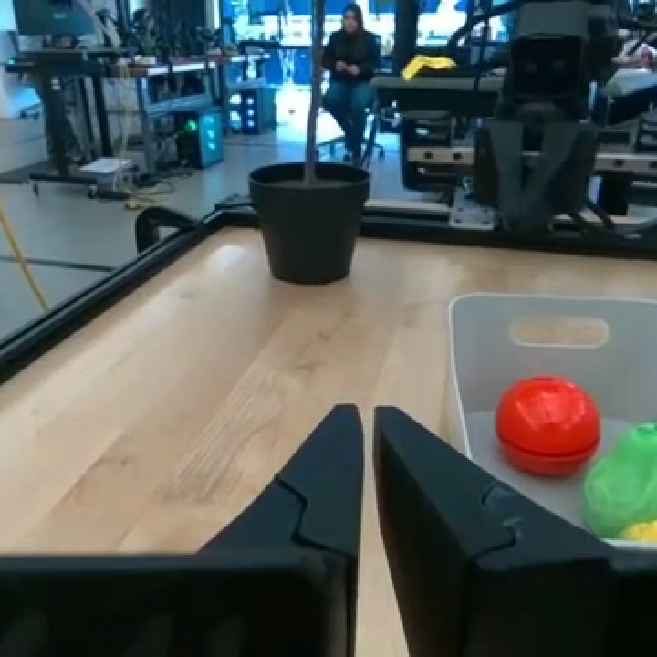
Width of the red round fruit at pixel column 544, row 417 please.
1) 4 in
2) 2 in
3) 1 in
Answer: 2) 2 in
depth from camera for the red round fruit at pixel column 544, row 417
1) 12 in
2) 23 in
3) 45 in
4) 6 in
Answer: 1) 12 in
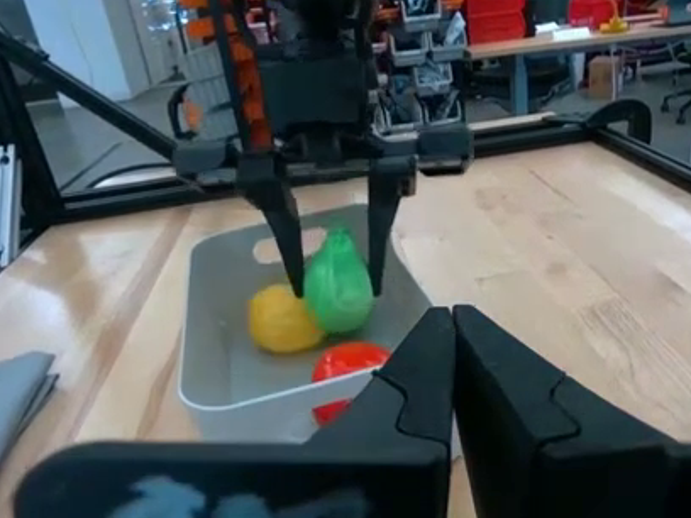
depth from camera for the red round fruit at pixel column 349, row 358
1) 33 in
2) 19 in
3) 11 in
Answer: 3) 11 in
